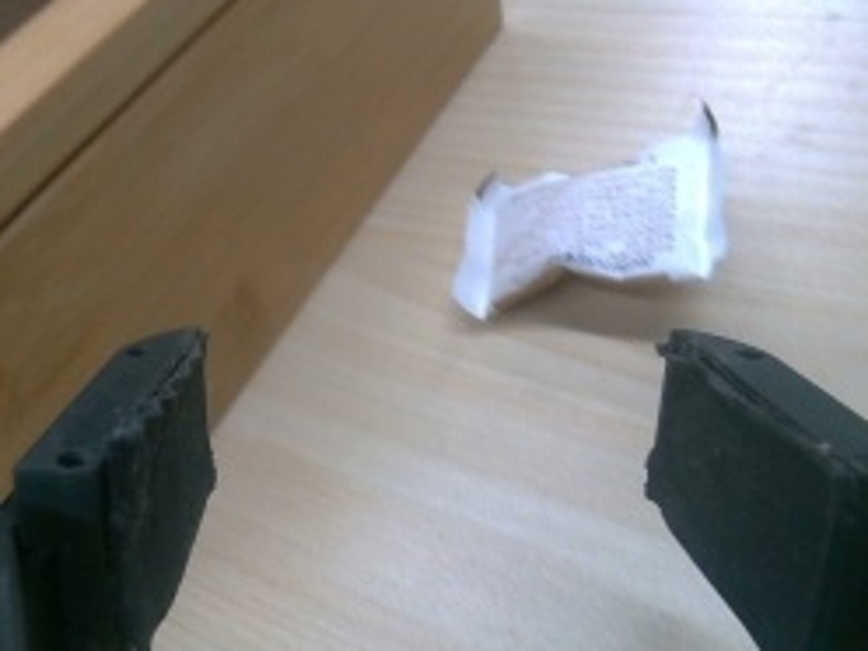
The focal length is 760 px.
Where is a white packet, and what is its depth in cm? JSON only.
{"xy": [617, 225], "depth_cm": 16.6}
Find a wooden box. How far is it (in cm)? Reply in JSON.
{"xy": [131, 176], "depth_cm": 14.3}
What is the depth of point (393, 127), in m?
0.214
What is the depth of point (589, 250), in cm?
16.5
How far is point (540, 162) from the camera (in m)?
0.211
